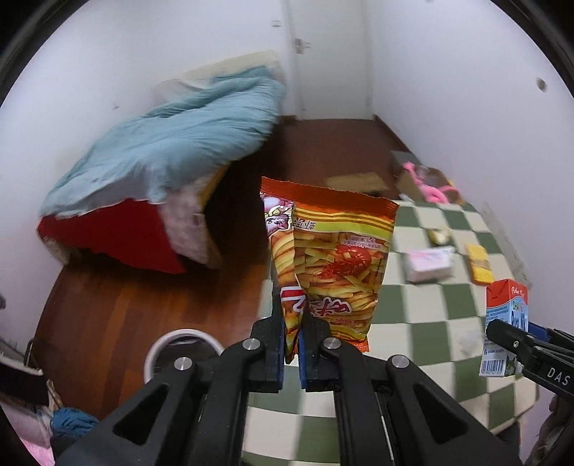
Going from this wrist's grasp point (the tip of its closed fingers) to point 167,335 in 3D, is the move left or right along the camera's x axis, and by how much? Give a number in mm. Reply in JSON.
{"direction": "left", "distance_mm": 331}

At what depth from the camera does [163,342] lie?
1.598 feet

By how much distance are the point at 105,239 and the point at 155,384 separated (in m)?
1.154

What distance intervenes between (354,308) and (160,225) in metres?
0.785

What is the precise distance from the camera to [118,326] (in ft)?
2.621

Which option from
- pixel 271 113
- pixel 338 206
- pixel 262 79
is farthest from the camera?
pixel 262 79

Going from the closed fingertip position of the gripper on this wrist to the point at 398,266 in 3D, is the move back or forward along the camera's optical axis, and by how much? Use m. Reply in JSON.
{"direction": "forward", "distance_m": 0.258}

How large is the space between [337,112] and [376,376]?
2.751m

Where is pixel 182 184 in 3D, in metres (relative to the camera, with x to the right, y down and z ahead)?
(-0.329, -0.181, 0.604)

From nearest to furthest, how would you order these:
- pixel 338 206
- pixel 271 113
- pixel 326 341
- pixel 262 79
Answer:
pixel 326 341 → pixel 338 206 → pixel 271 113 → pixel 262 79

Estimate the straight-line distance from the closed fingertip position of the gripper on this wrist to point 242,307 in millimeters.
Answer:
773

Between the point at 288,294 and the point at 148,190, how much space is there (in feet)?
2.207

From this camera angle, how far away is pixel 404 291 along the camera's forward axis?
0.350 m

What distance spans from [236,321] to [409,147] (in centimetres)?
171.2

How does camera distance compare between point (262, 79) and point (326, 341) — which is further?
point (262, 79)

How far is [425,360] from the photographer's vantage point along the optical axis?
0.858ft

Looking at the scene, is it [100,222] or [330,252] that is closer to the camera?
[330,252]

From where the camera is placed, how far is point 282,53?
172.8 centimetres

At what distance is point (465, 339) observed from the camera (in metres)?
0.263

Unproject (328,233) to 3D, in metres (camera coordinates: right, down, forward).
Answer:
(0.022, -0.006, 0.125)

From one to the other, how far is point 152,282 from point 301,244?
1.129 m

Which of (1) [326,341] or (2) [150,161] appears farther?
(2) [150,161]

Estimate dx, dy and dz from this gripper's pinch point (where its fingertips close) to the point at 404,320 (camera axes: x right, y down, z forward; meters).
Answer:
(0.193, 0.094, 0.184)

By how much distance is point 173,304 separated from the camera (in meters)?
0.877

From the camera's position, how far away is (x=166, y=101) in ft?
6.541

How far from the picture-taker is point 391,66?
4.477 feet

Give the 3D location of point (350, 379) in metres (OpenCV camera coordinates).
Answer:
(0.020, 0.045, 0.060)
